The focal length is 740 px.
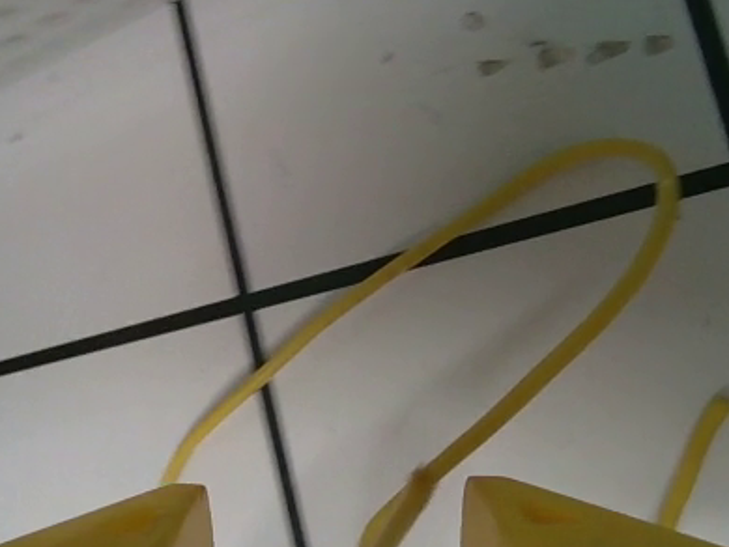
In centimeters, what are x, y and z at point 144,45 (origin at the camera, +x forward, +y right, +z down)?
(16.9, -5.2, -5.4)

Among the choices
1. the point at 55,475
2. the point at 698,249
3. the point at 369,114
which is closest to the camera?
the point at 698,249

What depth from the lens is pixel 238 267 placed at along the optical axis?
0.161m

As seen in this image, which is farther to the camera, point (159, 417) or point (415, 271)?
point (159, 417)

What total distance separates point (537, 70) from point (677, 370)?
59 mm

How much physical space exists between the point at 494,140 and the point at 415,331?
4.0 cm

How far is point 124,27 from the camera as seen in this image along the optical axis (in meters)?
0.170

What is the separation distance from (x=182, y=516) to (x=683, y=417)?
0.297 ft

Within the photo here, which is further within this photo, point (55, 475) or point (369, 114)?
point (55, 475)

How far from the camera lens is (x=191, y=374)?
0.544 feet

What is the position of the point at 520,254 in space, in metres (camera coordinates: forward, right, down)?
(0.140, 0.029, -0.004)

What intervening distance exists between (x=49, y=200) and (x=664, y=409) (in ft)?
0.477

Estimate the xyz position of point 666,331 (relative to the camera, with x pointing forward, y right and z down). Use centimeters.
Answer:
(13.2, 5.2, 1.0)

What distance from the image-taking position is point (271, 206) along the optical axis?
0.518 feet

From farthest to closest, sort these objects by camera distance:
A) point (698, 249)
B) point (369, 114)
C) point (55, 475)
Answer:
1. point (55, 475)
2. point (369, 114)
3. point (698, 249)

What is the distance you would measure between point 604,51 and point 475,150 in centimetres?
2.9

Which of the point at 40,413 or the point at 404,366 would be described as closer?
the point at 404,366

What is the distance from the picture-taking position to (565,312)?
137 mm

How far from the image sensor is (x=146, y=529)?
77 millimetres

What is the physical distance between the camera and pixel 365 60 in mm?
150

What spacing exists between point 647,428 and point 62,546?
100 mm

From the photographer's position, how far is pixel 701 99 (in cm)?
12.9

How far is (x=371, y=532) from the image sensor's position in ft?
0.497
